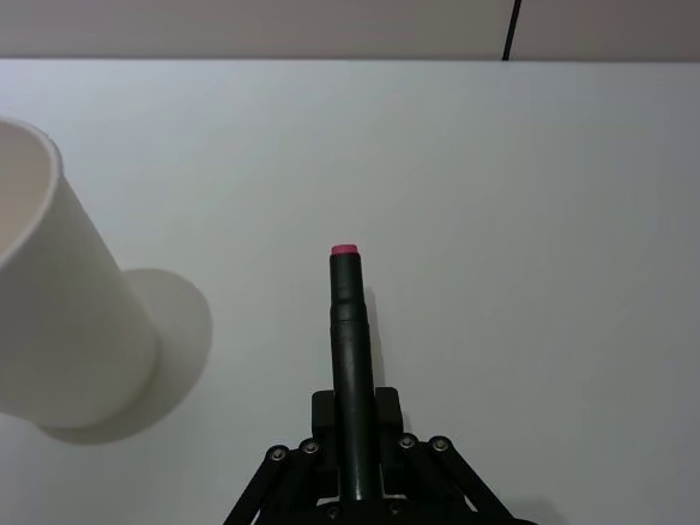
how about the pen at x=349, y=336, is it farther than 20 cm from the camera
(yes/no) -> no
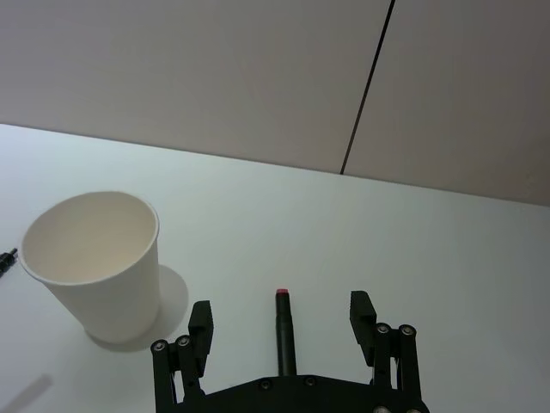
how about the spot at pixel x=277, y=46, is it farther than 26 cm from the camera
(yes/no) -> yes
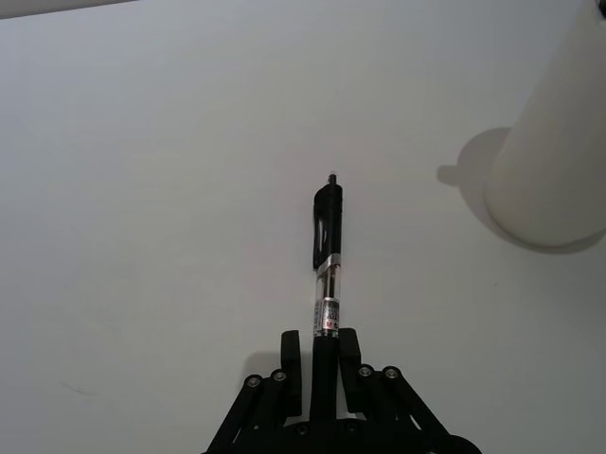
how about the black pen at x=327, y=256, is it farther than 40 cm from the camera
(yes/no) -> no
